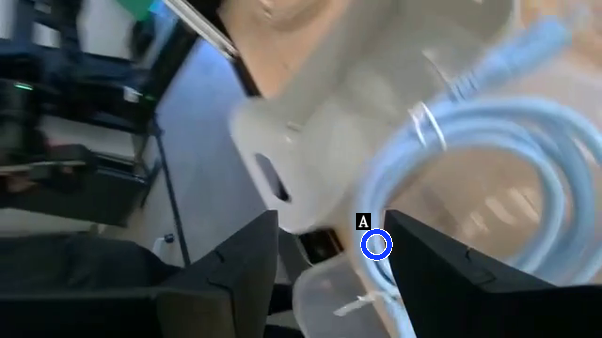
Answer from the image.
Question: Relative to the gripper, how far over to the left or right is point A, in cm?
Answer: Right 3.1 cm.

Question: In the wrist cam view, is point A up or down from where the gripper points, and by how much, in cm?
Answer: Down 5.0 cm.

